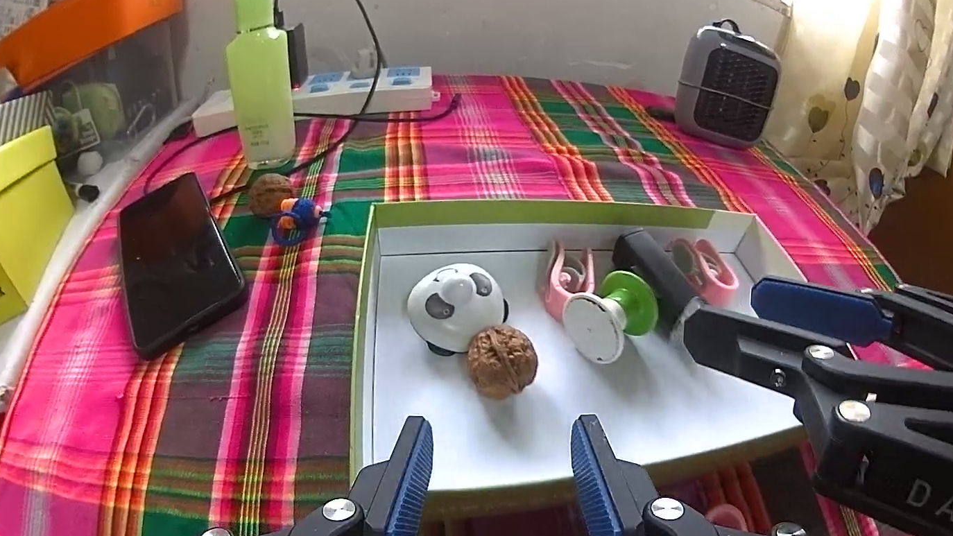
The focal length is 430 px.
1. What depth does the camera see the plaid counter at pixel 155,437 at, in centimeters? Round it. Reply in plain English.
From where the picture was taken, the plaid counter at pixel 155,437 is about 14 cm away.
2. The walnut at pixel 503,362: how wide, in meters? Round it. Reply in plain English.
The estimated width of the walnut at pixel 503,362 is 0.03 m.
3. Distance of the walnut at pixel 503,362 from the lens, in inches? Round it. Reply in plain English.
Seen from the camera, the walnut at pixel 503,362 lies at a depth of 6 in.
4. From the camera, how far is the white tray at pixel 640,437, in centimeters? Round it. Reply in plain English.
The white tray at pixel 640,437 appears at a camera distance of 17 cm.
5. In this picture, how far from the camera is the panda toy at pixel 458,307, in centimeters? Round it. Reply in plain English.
The panda toy at pixel 458,307 has a depth from the camera of 18 cm.
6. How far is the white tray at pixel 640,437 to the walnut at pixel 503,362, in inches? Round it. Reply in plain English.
From the white tray at pixel 640,437 to the walnut at pixel 503,362 it is 3 in.
